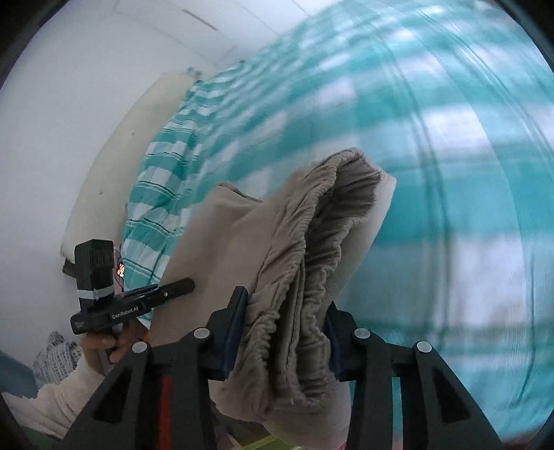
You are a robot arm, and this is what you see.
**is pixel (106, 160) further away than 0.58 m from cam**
yes

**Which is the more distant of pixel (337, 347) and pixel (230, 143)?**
pixel (230, 143)

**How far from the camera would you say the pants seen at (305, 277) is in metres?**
0.096 m

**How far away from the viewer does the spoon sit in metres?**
This photo doesn't show any spoon.

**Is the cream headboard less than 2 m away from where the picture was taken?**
yes

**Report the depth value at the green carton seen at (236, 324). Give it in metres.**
I don't see a green carton.

